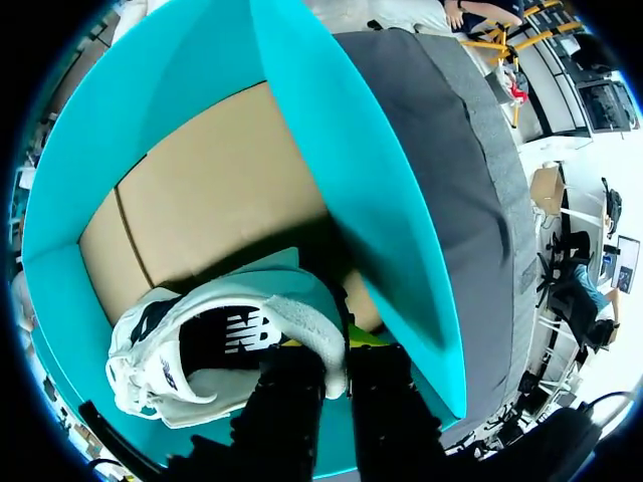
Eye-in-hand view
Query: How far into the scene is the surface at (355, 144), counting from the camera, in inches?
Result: Looking through the camera, the surface at (355, 144) is about 2.7 inches away.
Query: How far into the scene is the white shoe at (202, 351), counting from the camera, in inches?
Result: Looking through the camera, the white shoe at (202, 351) is about 4.7 inches away.
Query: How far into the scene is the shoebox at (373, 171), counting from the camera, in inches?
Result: Looking through the camera, the shoebox at (373, 171) is about 2.6 inches away.
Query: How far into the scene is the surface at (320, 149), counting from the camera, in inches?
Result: Looking through the camera, the surface at (320, 149) is about 4.3 inches away.
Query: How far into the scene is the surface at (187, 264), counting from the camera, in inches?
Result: Looking through the camera, the surface at (187, 264) is about 6.5 inches away.
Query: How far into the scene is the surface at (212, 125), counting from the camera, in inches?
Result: Looking through the camera, the surface at (212, 125) is about 5.8 inches away.
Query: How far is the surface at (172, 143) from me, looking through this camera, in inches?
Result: The scene depth at the surface at (172, 143) is 5.5 inches.
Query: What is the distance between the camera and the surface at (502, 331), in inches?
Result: From the viewpoint of this photo, the surface at (502, 331) is 10.7 inches away.
